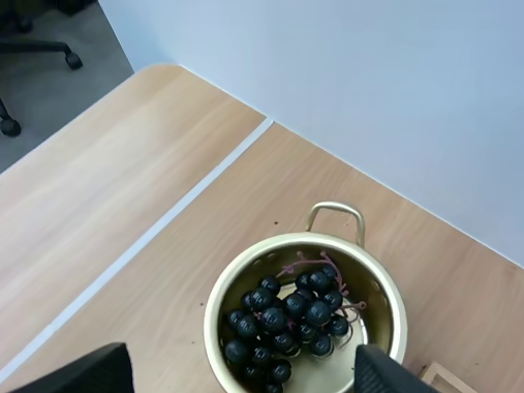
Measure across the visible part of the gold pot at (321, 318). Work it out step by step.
Actual size ≈ 16.5 cm
Opposite edges: (218, 381), (391, 277)
Apparent size = √((391 − 218)² + (381 − 277)²) = 202 px
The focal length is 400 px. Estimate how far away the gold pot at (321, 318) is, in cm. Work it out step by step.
Depth = focal length × actual size / apparent size = 400 × 16.5 / 202 = 32.7 cm
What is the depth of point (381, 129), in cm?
40.7
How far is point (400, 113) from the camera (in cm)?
37.3
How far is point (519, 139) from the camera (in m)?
0.311
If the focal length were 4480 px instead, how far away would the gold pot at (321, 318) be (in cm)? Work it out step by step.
Depth = focal length × actual size / apparent size = 4480 × 16.5 / 202 = 365.9 cm
